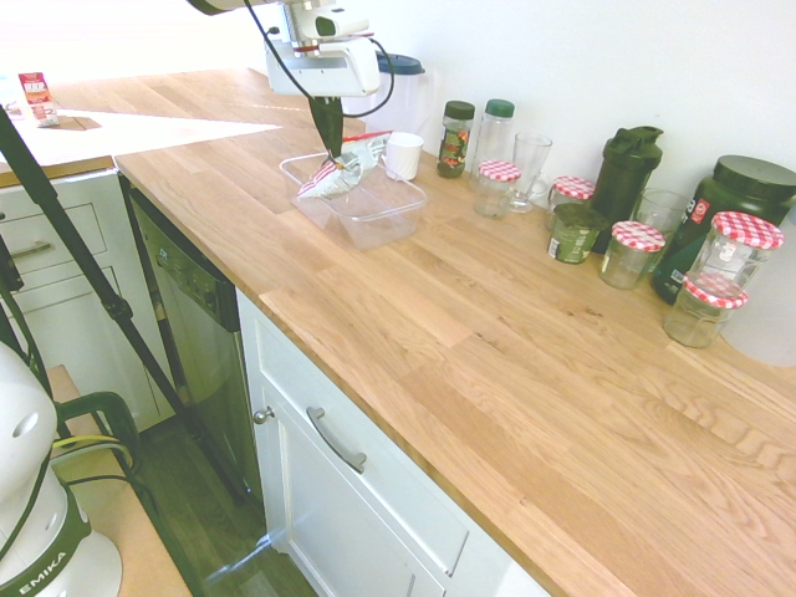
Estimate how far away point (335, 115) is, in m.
0.75
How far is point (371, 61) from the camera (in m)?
0.68
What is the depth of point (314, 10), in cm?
65.1
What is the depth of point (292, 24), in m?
0.66
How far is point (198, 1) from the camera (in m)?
0.59
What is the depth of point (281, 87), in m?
0.77
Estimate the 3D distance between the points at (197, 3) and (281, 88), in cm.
18.9
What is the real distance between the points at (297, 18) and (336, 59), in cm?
7.0
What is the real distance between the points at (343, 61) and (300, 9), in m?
0.08
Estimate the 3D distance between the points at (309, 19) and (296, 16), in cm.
1.9
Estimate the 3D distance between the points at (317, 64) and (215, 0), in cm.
15.8
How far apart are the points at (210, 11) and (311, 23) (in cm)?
12.7
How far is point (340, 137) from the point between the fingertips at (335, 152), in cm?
2.8
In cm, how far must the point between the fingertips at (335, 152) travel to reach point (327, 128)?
4.3
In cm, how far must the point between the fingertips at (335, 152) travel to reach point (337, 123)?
5.0
